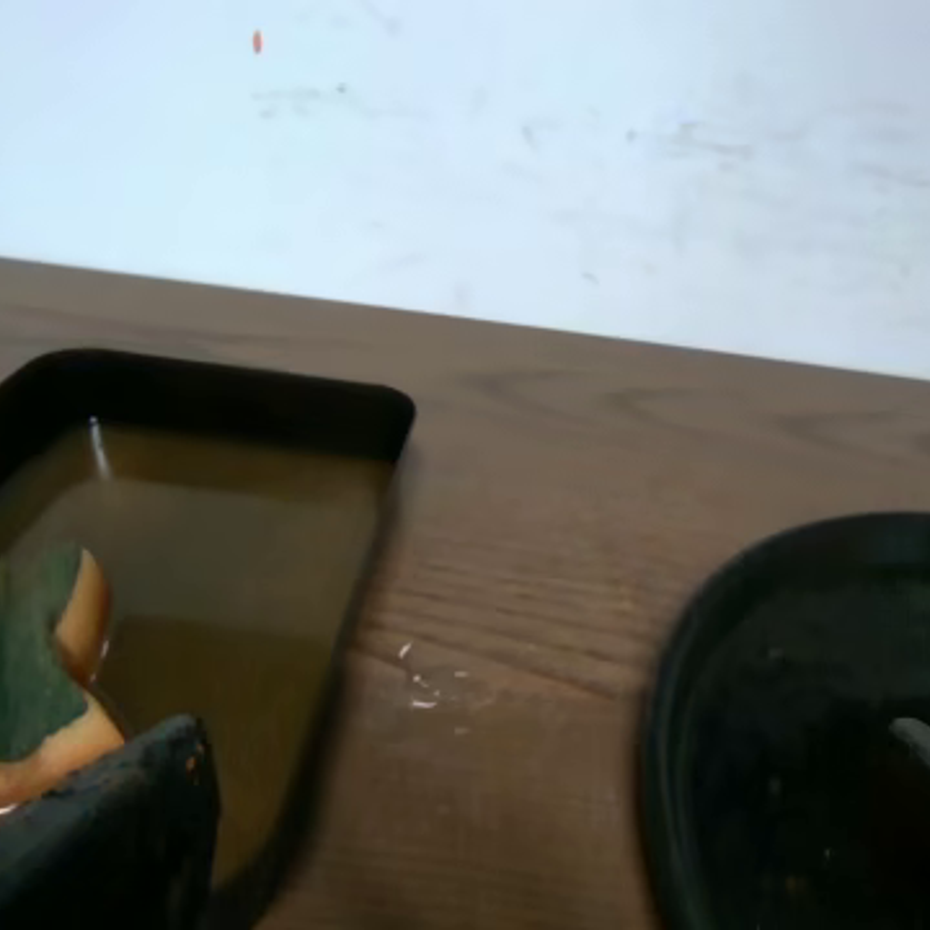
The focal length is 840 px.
[request] What's the lateral misalignment of the green-faced orange sponge at (16, 727) relative to the jaws?
(A) 15.5 centimetres to the right
(B) 15.5 centimetres to the left
[reply] (B)
[request] How far is the tray at (207, 468) from my fingertips?
(A) 18.1 centimetres
(B) 35.5 centimetres
(C) 137.0 centimetres
(D) 69.8 centimetres
[reply] (B)
[request] gripper pushed 30 centimetres where it points... still short of the green-faced orange sponge at (16, 727)?
(A) Yes
(B) No
[reply] (B)
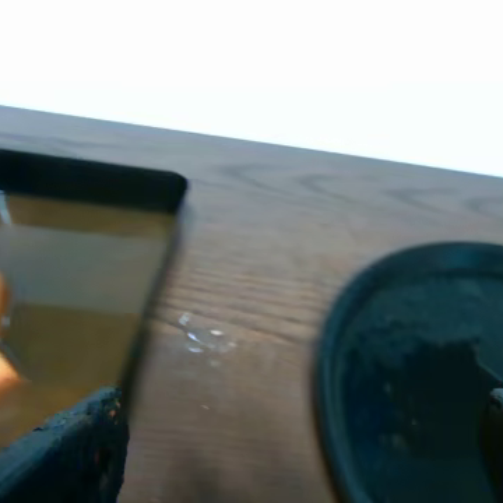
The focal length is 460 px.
[request] What's the lateral misalignment of the tray at (465, 319) relative to the jaws?
(A) 12.9 centimetres to the right
(B) 12.9 centimetres to the left
[reply] (A)
[request] gripper pushed 10 centimetres where it points... still short of the tray at (465, 319)?
(A) No
(B) Yes
[reply] (B)
